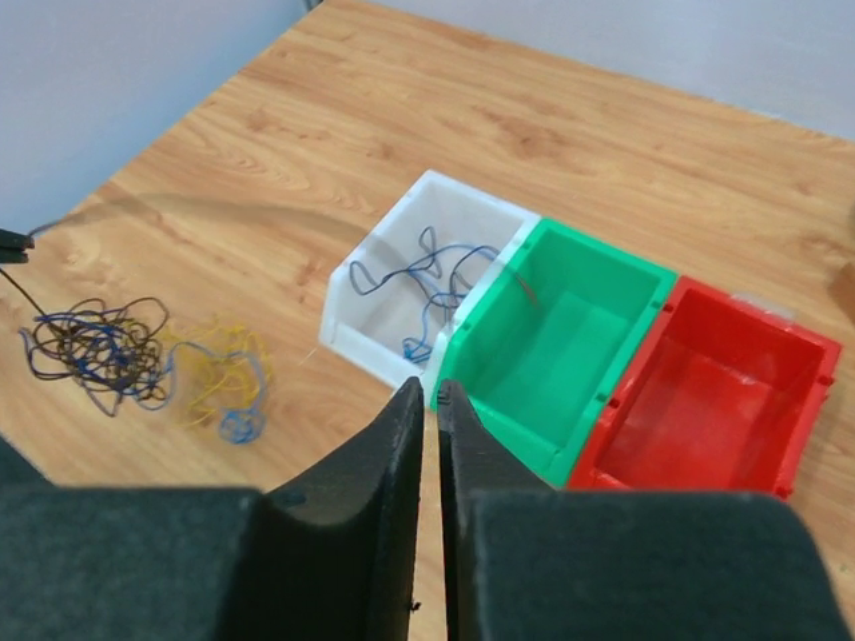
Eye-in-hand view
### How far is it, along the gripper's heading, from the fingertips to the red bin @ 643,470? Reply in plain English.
0.114 meters from the fingertips.

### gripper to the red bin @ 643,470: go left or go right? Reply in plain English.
That's right.

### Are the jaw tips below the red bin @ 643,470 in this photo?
No.

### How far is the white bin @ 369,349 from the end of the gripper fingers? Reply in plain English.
That's about 0.336 meters.

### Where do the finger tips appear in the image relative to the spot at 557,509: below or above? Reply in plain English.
In the image, the finger tips are above the spot at 557,509.

